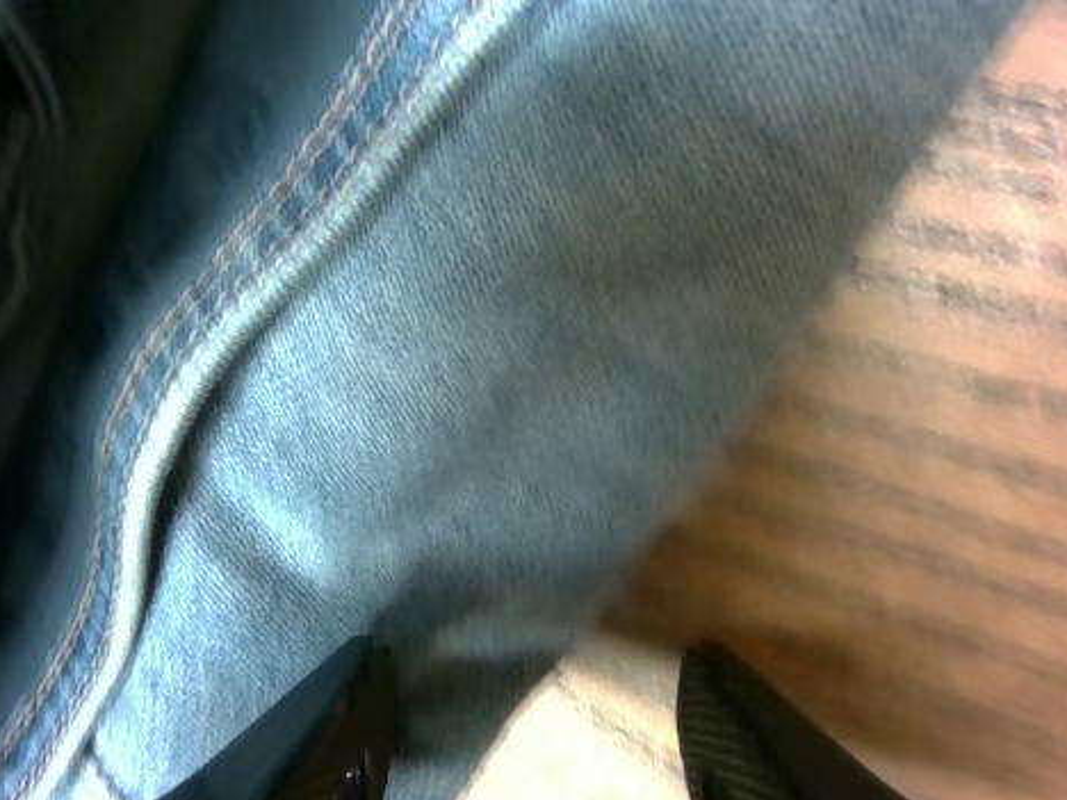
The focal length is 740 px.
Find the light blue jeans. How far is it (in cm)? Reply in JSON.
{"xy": [477, 254], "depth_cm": 9.6}
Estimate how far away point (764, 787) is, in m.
0.064
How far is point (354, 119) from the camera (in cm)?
9.8
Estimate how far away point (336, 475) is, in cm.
10.5
